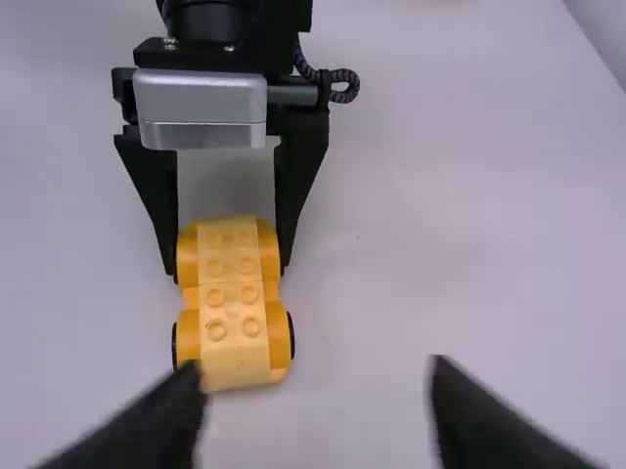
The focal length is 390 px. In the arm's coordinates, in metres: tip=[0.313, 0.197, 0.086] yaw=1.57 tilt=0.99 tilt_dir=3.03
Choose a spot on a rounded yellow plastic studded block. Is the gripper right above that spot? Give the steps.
Rounded yellow plastic studded block: pixel (233, 327)
Going straight down, the gripper lands at: (276, 423)
Error right in the image ≈ -0.025 m
Error up in the image ≈ 0.038 m
Image right, in the arm's axes = (cos(yaw), sin(yaw)) = (cos(1.57), sin(1.57)) = (0.001, 1.000)
Image up, in the arm's axes = (-sin(yaw), cos(yaw)) = (-1.000, 0.001)
Move = error right × image right + error up × image up = -0.025 × (0.001, 1.000) + 0.038 × (-1.000, 0.001) = (-0.038, -0.025) m
Goal = tip + move = (0.313, 0.197) + (-0.038, -0.025) = (0.275, 0.172) m
Length of the move = √((-0.038)² + (-0.025)²) = 0.045 m
Lined up (within 0.02 m)? 0.045 ≥ 0.02, so no
